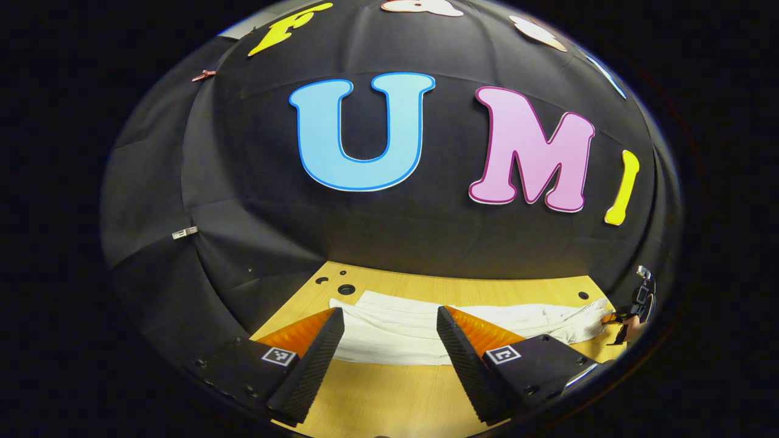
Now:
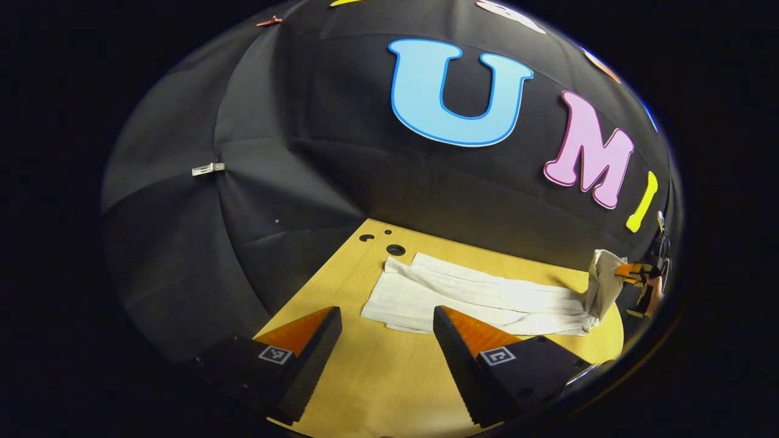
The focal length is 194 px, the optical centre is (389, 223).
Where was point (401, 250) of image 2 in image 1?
[351, 290]
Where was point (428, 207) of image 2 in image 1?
[367, 247]
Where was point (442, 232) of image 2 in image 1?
[390, 267]
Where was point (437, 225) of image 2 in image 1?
[383, 262]
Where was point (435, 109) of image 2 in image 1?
[338, 159]
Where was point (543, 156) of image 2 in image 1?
[467, 177]
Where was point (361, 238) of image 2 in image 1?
[317, 281]
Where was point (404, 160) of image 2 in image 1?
[330, 210]
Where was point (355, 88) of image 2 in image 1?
[275, 151]
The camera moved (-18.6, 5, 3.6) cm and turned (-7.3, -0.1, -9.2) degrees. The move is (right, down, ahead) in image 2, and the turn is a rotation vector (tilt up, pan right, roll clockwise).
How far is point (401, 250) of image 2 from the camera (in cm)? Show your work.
Same point in image 1: (351, 290)
Lens distortion: too large to triangulate
Depth ≈ 55.4 cm
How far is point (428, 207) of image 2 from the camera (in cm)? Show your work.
Same point in image 1: (367, 247)
Lens distortion: small
Without the rotation = (367, 247) rotated by (7.3, 0.1, 9.2) degrees = (366, 218)
Shift in x = 366 - 428 = -62 px
Pixels from centre = 366 - 389 = -23 px
Depth = (focal length × move right - pixels from centre × move ahead) / shift = (194 × (-18.6) - (-23) × 3.6) / (-62) = (-3608.4 - (-82.8)) / (-62) = -3525.6 / (-62) = 56.9 cm
